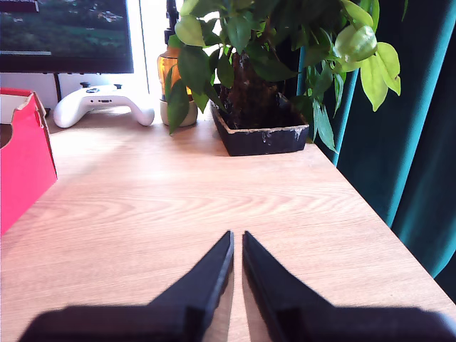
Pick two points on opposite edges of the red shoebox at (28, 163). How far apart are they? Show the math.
Actual span: about 12.4 cm
Opposite edges: (28, 90), (28, 209)
Span in pixels = 209 - 90 = 119 px
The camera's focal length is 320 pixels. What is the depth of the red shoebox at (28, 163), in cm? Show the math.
Distance from the camera = focal length * actual span / span in pixels = 320 * 12.4 / 119 = 33.3 cm
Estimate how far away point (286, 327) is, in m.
0.063
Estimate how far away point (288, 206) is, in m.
0.363
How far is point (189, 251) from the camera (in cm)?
30.0
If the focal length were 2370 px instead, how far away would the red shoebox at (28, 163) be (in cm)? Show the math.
Distance from the camera = focal length * actual span / span in pixels = 2370 * 12.4 / 119 = 247.0 cm
